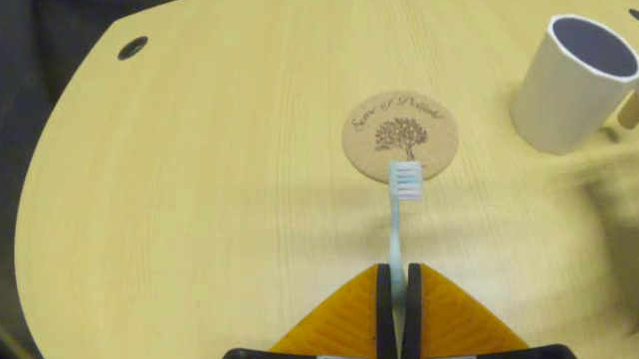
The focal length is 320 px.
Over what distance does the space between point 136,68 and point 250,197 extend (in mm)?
323

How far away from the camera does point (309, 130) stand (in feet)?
0.90

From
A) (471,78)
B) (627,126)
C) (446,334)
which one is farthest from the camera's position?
(471,78)

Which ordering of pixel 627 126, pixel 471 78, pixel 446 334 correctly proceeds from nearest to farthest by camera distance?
pixel 446 334, pixel 627 126, pixel 471 78

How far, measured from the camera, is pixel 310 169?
25.7 centimetres

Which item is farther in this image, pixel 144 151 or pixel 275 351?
pixel 144 151

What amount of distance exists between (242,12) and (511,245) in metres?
0.47

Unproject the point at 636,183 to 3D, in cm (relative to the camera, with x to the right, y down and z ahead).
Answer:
(28.5, 1.7, 18.5)

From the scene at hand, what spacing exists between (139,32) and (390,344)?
24.73 inches

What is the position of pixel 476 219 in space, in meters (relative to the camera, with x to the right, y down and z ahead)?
(0.113, 0.036, 0.212)

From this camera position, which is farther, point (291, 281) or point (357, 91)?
point (357, 91)

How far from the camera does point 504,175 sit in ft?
0.73

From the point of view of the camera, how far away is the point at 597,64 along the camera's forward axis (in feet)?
0.57

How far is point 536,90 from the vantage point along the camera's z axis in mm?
195

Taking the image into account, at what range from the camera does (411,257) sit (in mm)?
210

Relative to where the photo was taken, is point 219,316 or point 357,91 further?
point 357,91

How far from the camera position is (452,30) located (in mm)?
313

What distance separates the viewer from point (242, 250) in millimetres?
236

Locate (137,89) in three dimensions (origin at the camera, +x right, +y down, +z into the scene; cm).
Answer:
(-25.0, -12.0, 36.0)

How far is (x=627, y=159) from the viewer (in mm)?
197

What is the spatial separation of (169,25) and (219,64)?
21.8 centimetres

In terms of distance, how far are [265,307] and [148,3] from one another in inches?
33.37

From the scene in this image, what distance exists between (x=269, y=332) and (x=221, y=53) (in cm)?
34.3
